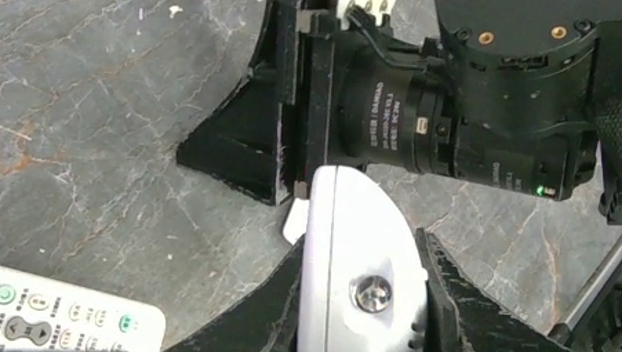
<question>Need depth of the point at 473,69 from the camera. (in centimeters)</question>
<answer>19.0 centimeters.</answer>
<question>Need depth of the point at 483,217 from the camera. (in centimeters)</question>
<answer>48.3 centimeters.</answer>
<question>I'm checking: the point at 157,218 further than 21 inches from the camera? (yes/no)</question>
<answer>No.</answer>
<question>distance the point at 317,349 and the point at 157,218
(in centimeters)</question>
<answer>27.1 centimeters.</answer>
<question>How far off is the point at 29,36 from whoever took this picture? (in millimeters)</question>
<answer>332 millimeters.</answer>
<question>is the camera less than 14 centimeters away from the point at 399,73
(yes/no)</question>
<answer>No.</answer>
